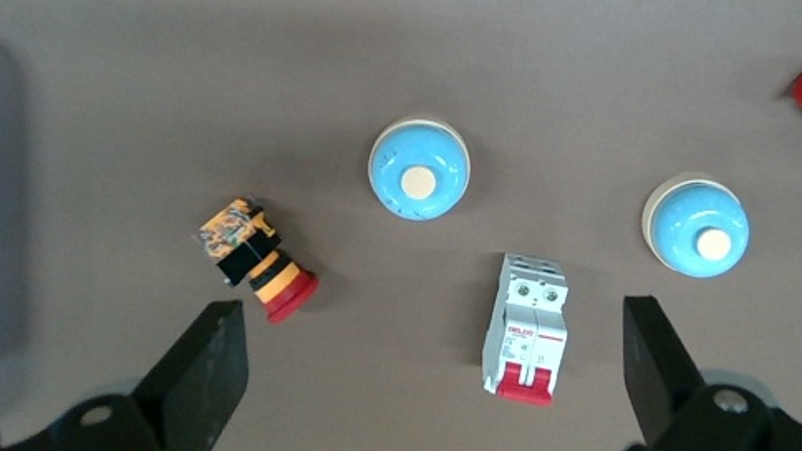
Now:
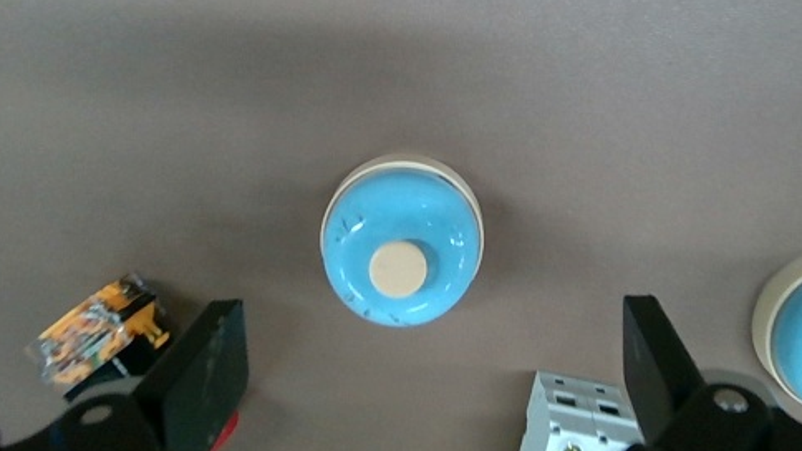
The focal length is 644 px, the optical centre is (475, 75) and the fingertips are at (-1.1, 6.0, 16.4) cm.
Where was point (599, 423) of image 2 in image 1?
[541, 276]
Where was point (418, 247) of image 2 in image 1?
[429, 170]
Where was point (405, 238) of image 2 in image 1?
[422, 164]
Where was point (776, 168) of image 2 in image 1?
[655, 121]
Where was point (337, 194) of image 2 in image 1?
[378, 140]
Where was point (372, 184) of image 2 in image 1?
[400, 134]
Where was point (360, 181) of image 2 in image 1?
[393, 132]
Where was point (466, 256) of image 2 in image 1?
[458, 177]
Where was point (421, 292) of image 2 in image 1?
[432, 196]
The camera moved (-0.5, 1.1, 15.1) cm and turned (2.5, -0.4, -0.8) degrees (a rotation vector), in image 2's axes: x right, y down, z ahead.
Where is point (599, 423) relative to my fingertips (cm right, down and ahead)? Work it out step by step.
Match in image 1: (541, 276)
Lens distortion: small
With the camera's turn undone = (541, 276) rotated by (-2.5, 0.4, 0.8) degrees = (544, 308)
Disparity in y = 308 − 423 = -115 px
Pixels from centre = 308 − 75 = 233 px
Depth = (focal length × move down − pixels from centre × move ahead) ÷ disparity = (644 × 1.1 − 233 × 15.1) ÷ (-115) = (708.4 − 3518.3) ÷ (-115) = -2809.9 ÷ (-115) = 24.4 cm
Right of the camera = (x − centre x) × depth ÷ focal length = (599 − 475) × 24.4 ÷ 644 = 4.7 cm
Down from the camera = (y − centre y) × depth ÷ focal length = (423 − 75) × 24.4 ÷ 644 = 13.2 cm
Offset = (right, down, depth) − fingertips = (4.7, 13.2, 24.4) − (-1.1, 6.0, 16.4) = (5.8, 7.2, 8.0) cm
Between the fingers? no
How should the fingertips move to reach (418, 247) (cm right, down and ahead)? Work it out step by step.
Match in image 1: (429, 170)
Lens distortion: small
With the camera's turn undone = (429, 170) rotated by (-2.5, 0.4, 0.8) degrees = (432, 198)
Disparity in y = 198 − 247 = -49 px
Pixels from centre = 198 − 75 = 123 px
Depth = (focal length × move down − pixels from centre × move ahead) ÷ disparity = (644 × 1.1 − 123 × 15.1) ÷ (-49) = (708.4 − 1857.3) ÷ (-49) = -1148.9 ÷ (-49) = 23.4 cm
Right of the camera = (x − centre x) × depth ÷ focal length = (418 − 475) × 23.4 ÷ 644 = -2.1 cm
Down from the camera = (y − centre y) × depth ÷ focal length = (247 − 75) × 23.4 ÷ 644 = 6.2 cm
Offset = (right, down, depth) − fingertips = (-2.1, 6.2, 23.4) − (-1.1, 6.0, 16.4) = (-1.0, 0.2, 7.0) cm
Between the fingers? no
